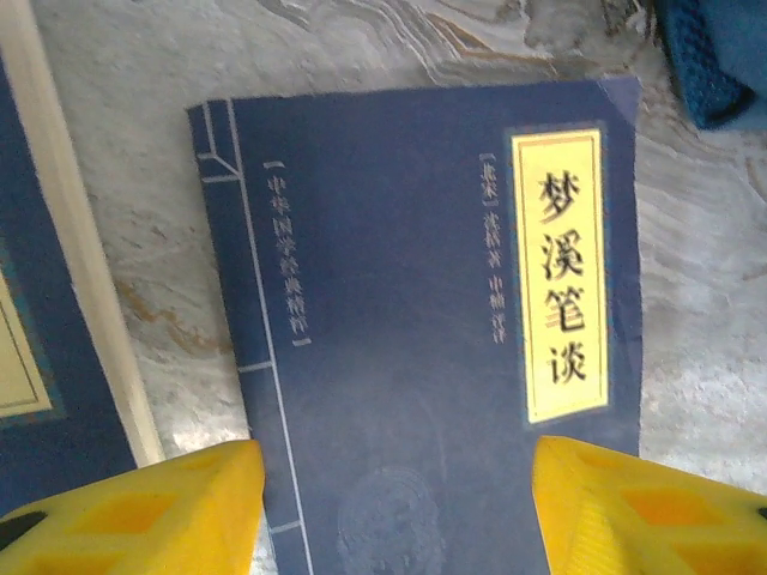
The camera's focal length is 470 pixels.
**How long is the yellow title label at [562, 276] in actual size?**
92 millimetres

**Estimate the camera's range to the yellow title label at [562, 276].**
149 millimetres

